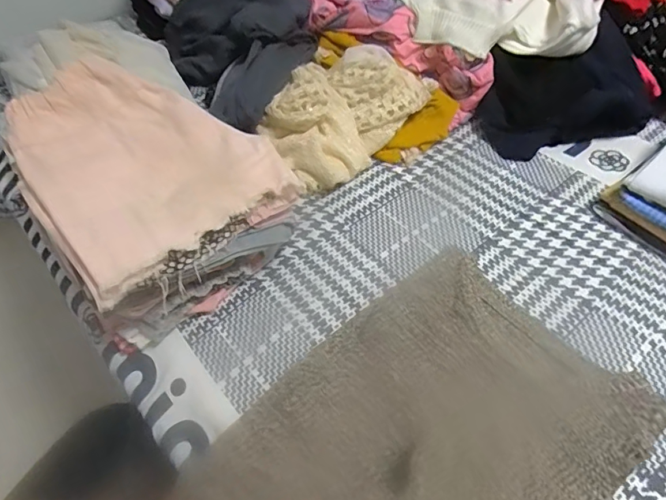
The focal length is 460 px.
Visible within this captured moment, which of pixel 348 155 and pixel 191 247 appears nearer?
pixel 191 247

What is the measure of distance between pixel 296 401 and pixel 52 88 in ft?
1.76

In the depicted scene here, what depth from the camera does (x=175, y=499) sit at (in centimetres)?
47.1

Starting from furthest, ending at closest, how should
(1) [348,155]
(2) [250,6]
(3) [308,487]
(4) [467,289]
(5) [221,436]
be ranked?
(2) [250,6]
(1) [348,155]
(4) [467,289]
(5) [221,436]
(3) [308,487]

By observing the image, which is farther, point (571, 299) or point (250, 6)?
point (250, 6)

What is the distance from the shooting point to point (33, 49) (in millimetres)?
779

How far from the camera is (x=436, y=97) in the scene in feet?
2.71

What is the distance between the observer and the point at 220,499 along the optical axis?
1.527 ft

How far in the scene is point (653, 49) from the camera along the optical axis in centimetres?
77.7

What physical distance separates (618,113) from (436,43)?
12.62 inches

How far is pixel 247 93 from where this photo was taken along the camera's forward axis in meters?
0.71

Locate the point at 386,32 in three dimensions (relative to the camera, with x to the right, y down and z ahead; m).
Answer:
(0.094, -0.387, 0.820)

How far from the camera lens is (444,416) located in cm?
47.6

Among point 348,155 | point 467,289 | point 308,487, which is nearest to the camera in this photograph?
point 308,487

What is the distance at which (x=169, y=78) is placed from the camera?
0.85 m

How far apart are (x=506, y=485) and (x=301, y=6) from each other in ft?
2.66

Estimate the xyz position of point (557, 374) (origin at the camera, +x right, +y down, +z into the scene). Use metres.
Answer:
(0.258, 0.142, 0.530)

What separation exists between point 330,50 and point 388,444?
697mm

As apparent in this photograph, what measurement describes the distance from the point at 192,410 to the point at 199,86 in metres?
0.64

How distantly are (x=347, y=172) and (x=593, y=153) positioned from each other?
0.42 metres

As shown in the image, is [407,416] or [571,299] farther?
[571,299]

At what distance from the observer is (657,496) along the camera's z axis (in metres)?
0.47

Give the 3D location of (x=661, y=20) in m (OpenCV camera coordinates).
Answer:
(0.562, -0.393, 0.795)
